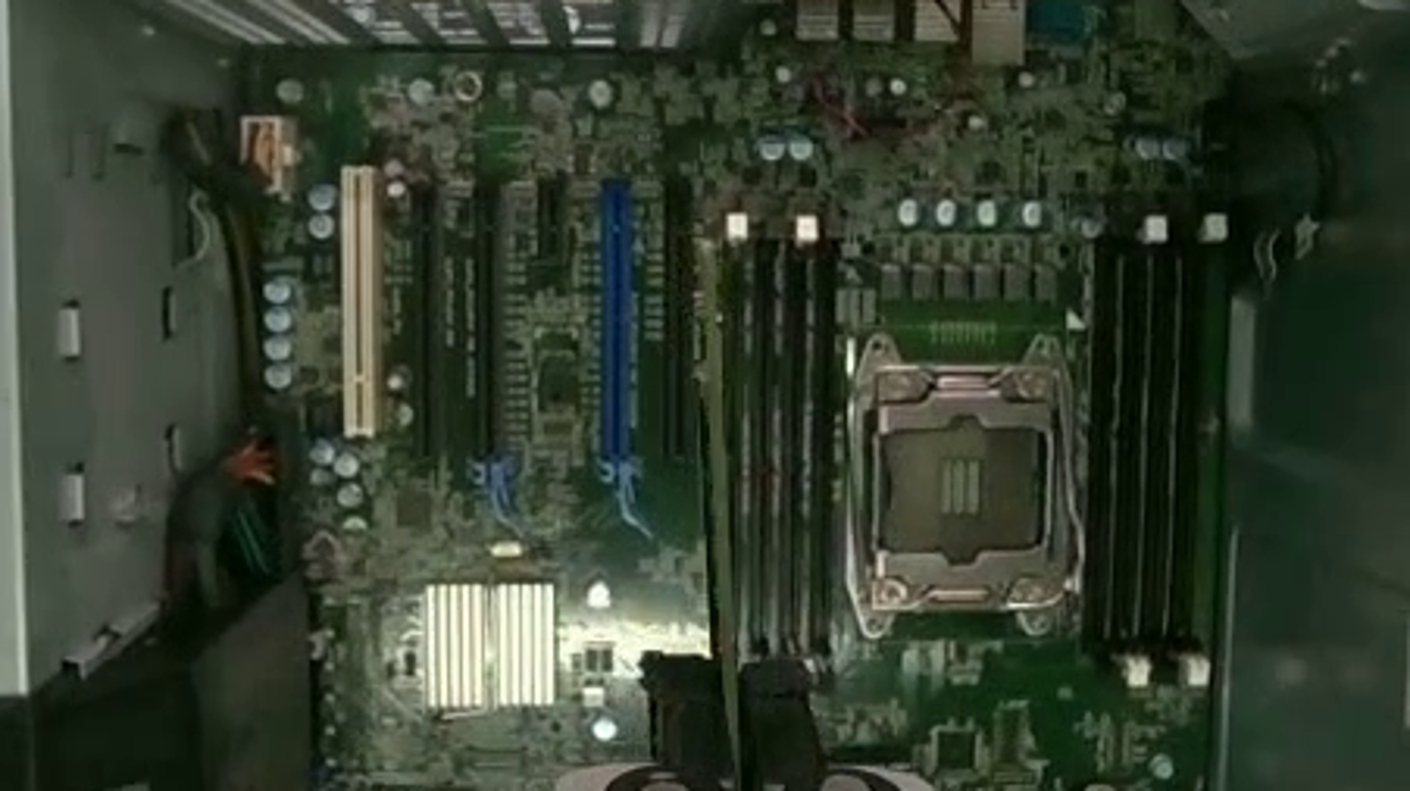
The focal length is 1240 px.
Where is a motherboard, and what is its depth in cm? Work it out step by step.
Pixel: (792, 339)
Opposite edges: (270, 406), (1217, 406)
Size in pixels = 1217 − 270 = 947 px
Real size ≈ 31.5 cm
Depth = focal length × real size / size in pixels = 1240 × 31.5 / 947 = 41.2 cm
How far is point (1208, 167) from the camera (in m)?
0.41
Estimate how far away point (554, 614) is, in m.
0.40
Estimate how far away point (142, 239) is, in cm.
32.4
